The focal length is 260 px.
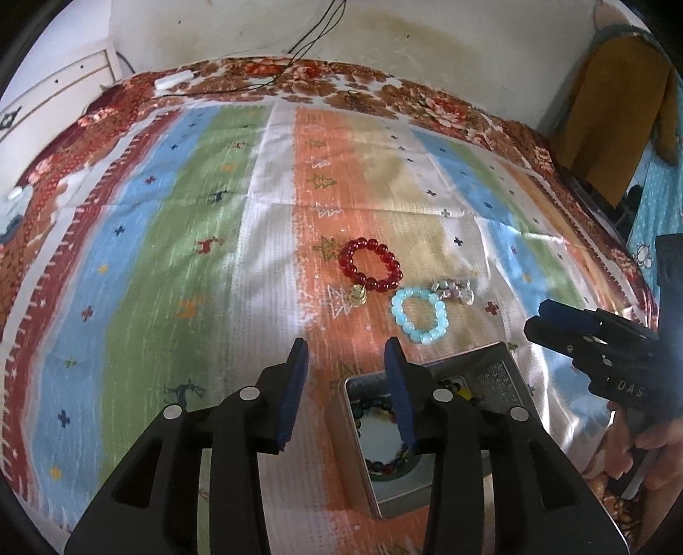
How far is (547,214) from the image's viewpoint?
592 mm

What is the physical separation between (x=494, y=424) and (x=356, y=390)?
0.117m

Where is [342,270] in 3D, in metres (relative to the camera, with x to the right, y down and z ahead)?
(-0.003, -0.013, 0.287)

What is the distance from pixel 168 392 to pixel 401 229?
331mm

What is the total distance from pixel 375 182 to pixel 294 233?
0.187 metres

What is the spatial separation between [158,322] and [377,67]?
3.604ft

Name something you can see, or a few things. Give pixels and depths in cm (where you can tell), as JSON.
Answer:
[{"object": "pale blue bead bracelet", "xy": [421, 315]}, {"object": "small gold charm", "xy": [357, 295], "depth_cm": 27.0}, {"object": "brown garment", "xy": [615, 106]}, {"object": "red bead bracelet", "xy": [370, 265]}, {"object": "open metal tin", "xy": [495, 371], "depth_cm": 19.0}, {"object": "shell bracelet", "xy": [453, 291]}]

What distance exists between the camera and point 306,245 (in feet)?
0.968

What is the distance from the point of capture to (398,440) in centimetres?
18.6

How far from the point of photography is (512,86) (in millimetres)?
789

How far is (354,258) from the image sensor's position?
0.302 m

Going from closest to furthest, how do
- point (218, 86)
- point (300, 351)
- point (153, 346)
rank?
point (300, 351) < point (153, 346) < point (218, 86)

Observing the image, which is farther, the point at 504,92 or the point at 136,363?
the point at 504,92

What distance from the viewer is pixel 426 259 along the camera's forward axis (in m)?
0.330

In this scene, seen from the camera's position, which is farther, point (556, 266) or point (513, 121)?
point (513, 121)

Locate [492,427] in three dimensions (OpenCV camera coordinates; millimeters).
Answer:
(46, 45, 63)

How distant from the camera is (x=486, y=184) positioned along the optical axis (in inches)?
21.34

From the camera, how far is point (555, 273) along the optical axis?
0.402m
